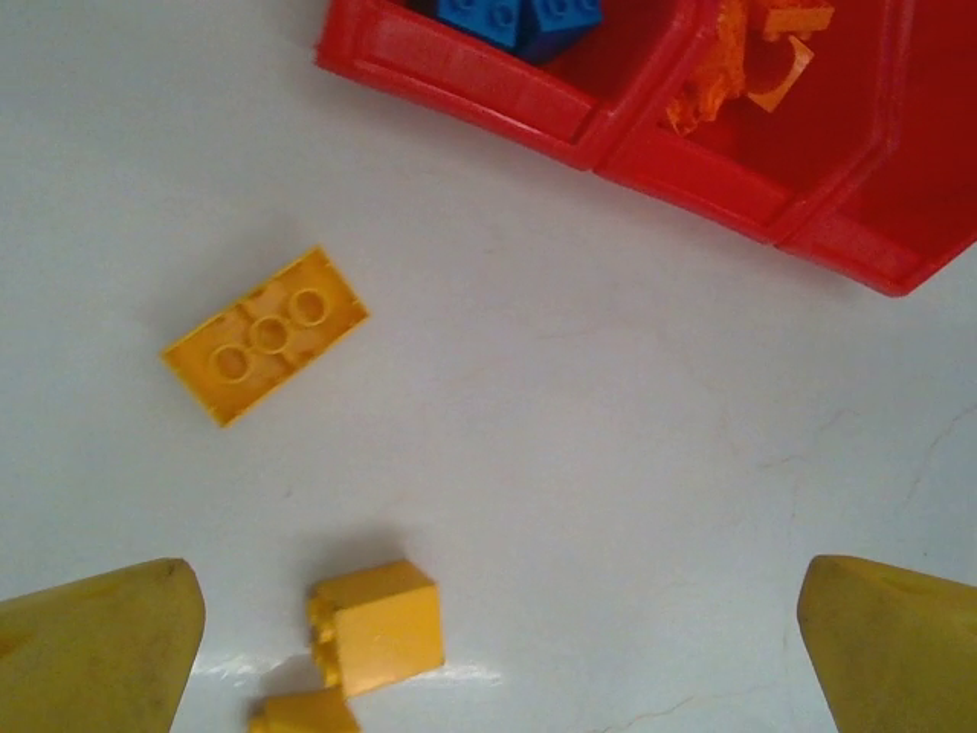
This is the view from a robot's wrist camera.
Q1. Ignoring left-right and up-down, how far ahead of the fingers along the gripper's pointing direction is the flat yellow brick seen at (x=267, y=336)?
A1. 11.7 centimetres

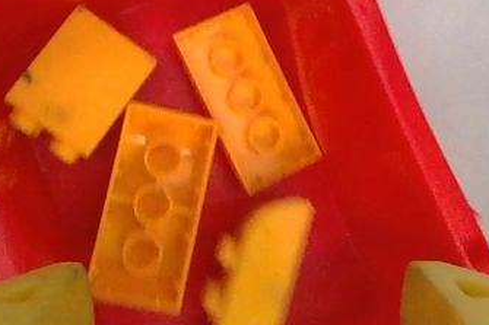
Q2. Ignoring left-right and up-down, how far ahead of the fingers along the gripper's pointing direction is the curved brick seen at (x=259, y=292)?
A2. 6.7 centimetres

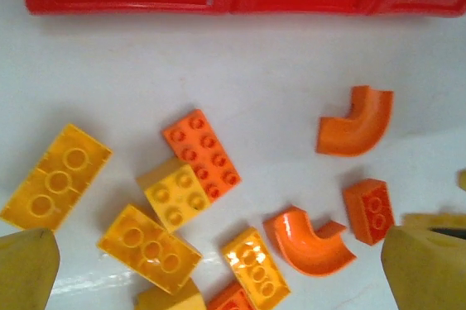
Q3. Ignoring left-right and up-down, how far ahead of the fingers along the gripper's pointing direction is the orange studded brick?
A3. 12.9 centimetres

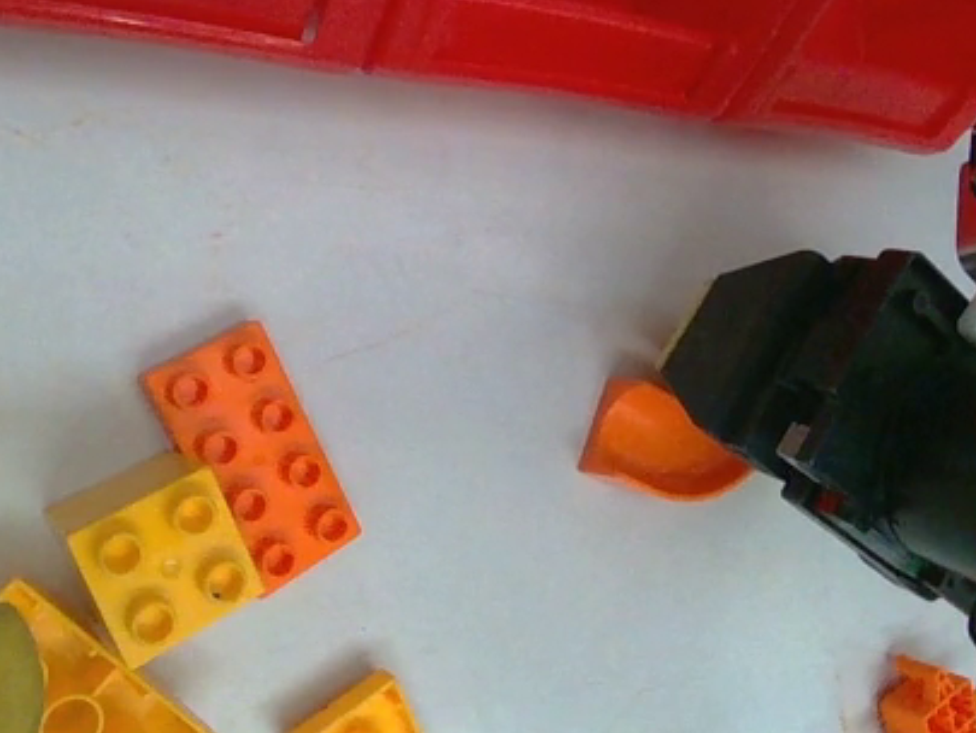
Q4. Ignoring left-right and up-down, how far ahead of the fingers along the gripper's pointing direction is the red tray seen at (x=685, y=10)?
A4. 23.7 centimetres

